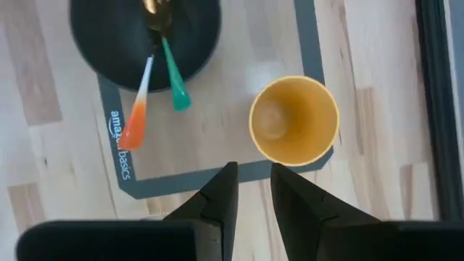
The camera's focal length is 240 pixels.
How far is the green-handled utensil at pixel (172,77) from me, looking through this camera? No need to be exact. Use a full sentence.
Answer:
By my estimate, the green-handled utensil at pixel (172,77) is 23 cm from the camera.
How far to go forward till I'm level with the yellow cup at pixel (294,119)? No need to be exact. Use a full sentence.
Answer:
Ignoring sideways offset, the yellow cup at pixel (294,119) is ahead of the fingertips along the gripper's pointing direction by 19 cm.
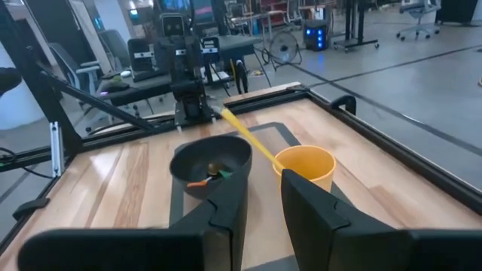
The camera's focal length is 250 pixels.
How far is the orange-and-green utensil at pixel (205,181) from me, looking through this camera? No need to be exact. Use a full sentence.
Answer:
By my estimate, the orange-and-green utensil at pixel (205,181) is 37 cm from the camera.
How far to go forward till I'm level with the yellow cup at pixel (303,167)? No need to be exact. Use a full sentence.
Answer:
Ignoring sideways offset, the yellow cup at pixel (303,167) is ahead of the fingertips along the gripper's pointing direction by 23 cm.
